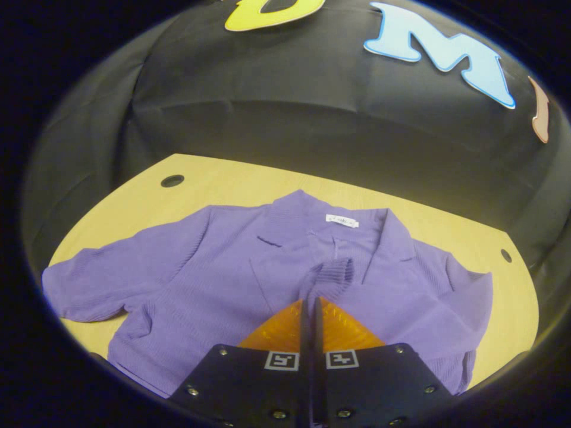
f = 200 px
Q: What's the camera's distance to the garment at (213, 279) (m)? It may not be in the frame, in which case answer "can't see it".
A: 0.183
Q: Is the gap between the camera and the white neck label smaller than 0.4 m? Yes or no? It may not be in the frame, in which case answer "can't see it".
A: Yes.
